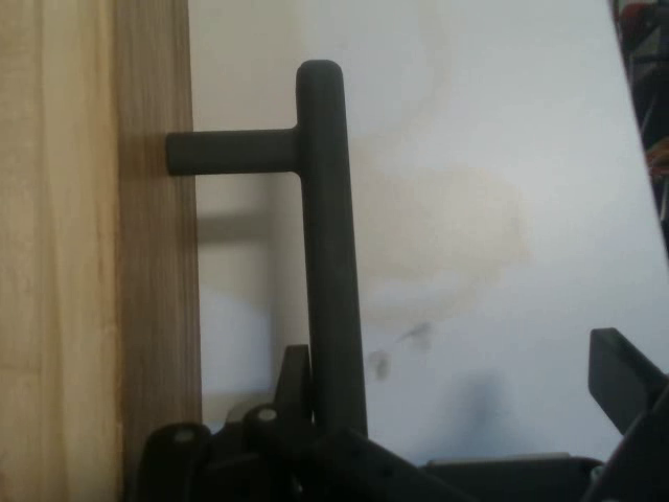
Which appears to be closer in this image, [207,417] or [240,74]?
[207,417]

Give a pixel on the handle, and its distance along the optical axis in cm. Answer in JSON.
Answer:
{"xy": [329, 263], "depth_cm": 16.5}

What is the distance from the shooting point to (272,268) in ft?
0.854

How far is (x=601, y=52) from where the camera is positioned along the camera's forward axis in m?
0.284

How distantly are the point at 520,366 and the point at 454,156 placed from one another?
0.302 ft

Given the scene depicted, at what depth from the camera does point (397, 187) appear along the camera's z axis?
268 millimetres

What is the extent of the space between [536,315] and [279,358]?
0.352 feet

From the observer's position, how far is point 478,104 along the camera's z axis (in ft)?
0.907

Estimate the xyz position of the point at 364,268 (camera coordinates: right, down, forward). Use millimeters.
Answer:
(12, 8, 262)

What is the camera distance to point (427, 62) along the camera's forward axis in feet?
0.912

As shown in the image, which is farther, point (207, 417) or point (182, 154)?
point (207, 417)

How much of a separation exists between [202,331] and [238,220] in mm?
48

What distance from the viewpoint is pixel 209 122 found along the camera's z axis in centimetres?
26.8

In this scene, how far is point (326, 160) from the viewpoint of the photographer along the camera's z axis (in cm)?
17.0

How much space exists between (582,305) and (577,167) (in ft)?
0.195

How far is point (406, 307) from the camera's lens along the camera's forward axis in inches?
10.24

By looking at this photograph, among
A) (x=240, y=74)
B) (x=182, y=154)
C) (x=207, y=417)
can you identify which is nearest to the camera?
(x=182, y=154)

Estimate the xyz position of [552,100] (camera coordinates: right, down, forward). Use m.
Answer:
(0.095, -0.065, 0.279)
